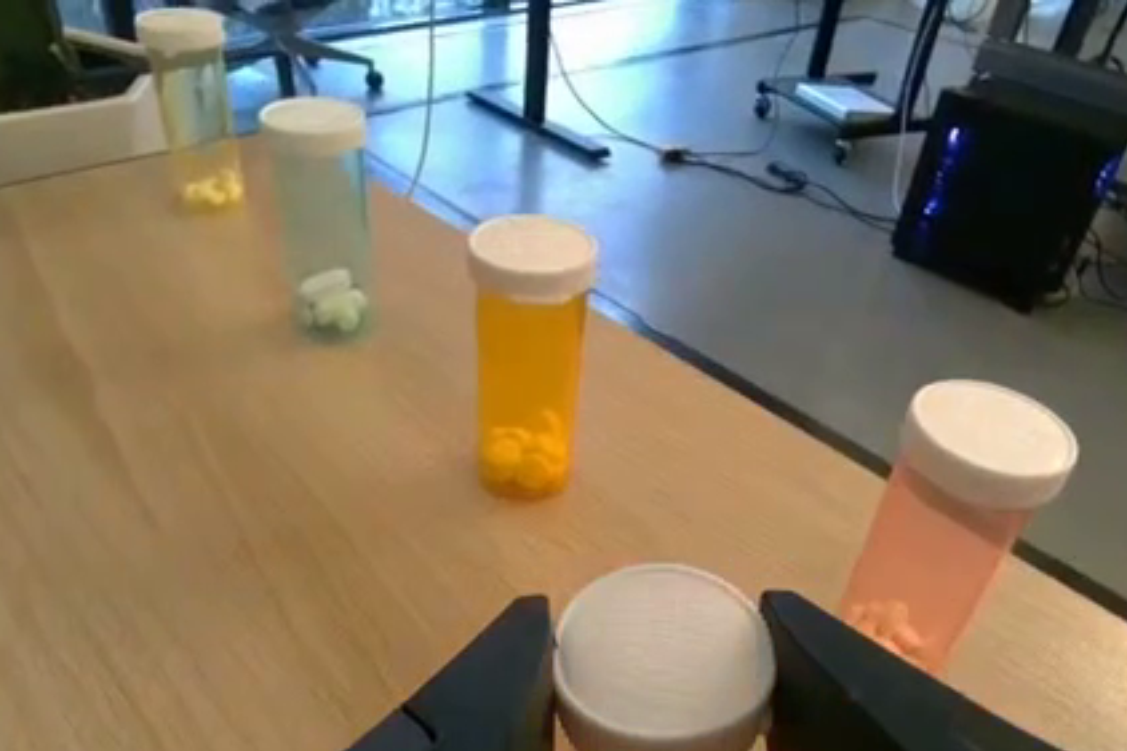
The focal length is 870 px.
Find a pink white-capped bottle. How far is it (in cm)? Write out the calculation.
Pixel: (986, 455)
Edges: (889, 481), (1009, 552)
Span in the image = √((1009 − 889)² + (552 − 481)²) = 139 px
Actual span ≈ 2.2 cm
Depth = focal length × actual span / span in the image = 870 × 2.2 / 139 = 13.8 cm
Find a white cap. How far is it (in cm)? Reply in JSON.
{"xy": [660, 664], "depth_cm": 9.6}
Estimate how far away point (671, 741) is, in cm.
9.0
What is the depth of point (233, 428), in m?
0.223
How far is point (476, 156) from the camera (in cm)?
298.0
